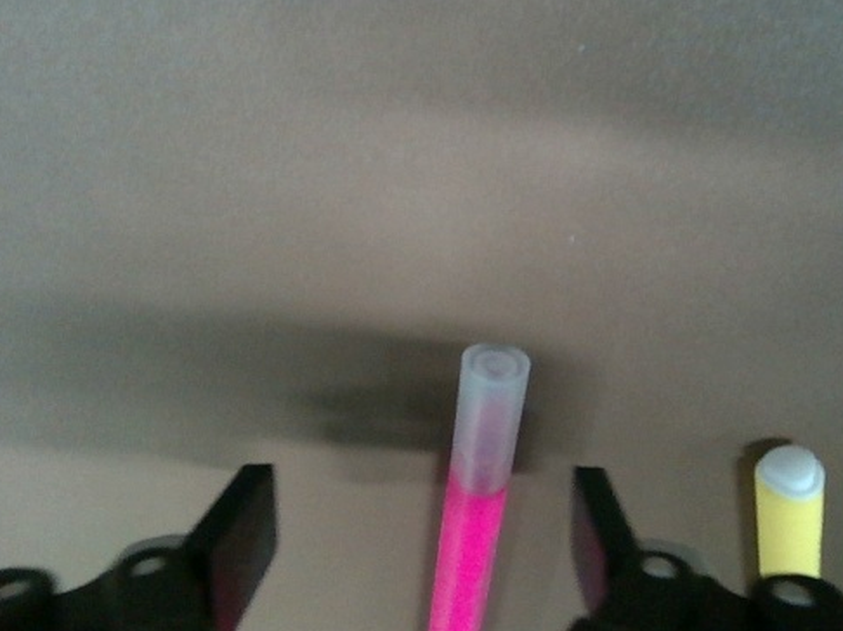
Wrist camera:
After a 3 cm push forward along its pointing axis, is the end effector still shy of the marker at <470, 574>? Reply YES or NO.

NO.

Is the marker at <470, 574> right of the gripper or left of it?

Right.

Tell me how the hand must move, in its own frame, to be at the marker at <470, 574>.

Right: 1.2 cm, down: 2.1 cm and forward: 1.3 cm.

